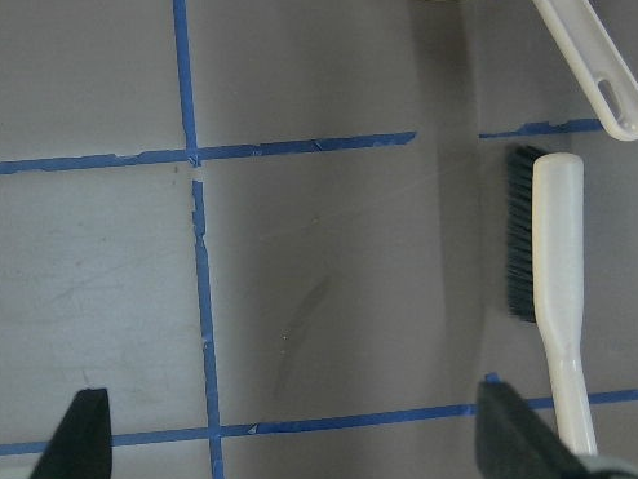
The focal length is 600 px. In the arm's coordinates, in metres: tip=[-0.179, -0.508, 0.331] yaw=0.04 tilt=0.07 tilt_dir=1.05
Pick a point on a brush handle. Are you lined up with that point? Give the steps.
Brush handle: at (558, 172)
Spot straight below the gripper: (244, 236)
Gap right in the image ≈ 0.236 m
Gap up in the image ≈ 0.050 m
Image right, in the arm's axes = (cos(yaw), sin(yaw)) = (cos(0.04), sin(0.04)) = (0.999, 0.040)
Image up, in the arm's axes = (-sin(yaw), cos(yaw)) = (-0.040, 0.999)
Move = gap right × image right + gap up × image up = 0.236 × (0.999, 0.040) + 0.050 × (-0.040, 0.999) = (0.234, 0.059) m
New position = tip + move = (-0.179, -0.508) + (0.234, 0.059) = (0.055, -0.449) m
Length of the move = √(0.234² + 0.059²) = 0.241 m
Lined up (within 0.02 m)? 0.241 ≥ 0.02, so no
